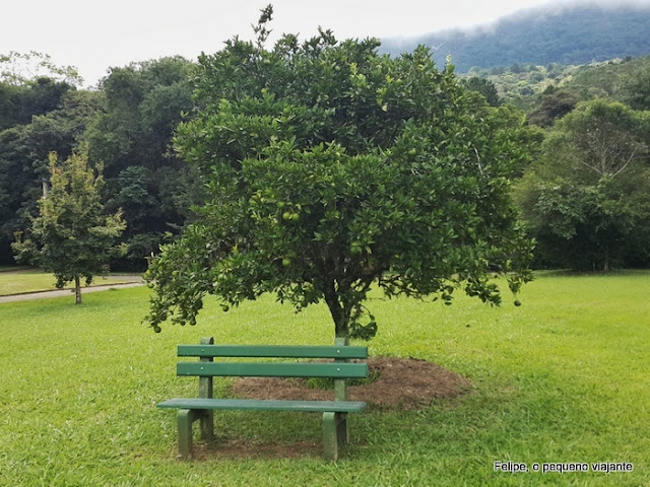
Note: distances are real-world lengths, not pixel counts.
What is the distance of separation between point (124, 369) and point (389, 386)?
4.14m

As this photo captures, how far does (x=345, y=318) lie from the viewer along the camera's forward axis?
234 inches

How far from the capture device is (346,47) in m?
5.91

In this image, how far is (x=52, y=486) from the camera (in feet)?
13.2

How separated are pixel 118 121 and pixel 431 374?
4227 centimetres

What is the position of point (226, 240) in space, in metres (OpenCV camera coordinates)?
(-0.97, -0.03, 5.39)

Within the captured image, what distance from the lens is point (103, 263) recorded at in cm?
1880

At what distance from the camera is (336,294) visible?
604cm

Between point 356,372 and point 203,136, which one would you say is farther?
point 203,136

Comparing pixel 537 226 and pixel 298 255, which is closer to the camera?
pixel 298 255

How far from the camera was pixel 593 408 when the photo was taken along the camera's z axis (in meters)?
5.61

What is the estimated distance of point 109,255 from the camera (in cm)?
1878

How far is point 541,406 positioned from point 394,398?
5.03ft

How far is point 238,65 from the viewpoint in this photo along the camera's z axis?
578 cm

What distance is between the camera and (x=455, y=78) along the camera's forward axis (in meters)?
5.89

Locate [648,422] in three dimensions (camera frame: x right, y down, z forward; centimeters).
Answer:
(304, 169, 515)

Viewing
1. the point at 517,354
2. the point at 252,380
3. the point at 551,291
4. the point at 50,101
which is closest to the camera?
the point at 252,380

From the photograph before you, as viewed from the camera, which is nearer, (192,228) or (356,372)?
(356,372)

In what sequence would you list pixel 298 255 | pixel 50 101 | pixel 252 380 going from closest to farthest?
pixel 298 255
pixel 252 380
pixel 50 101

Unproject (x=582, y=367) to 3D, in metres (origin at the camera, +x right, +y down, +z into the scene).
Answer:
(3.51, 1.69, 7.46)

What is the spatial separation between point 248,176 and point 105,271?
1586 cm

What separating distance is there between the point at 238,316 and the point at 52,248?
7.59 meters

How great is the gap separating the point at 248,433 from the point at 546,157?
1073 inches
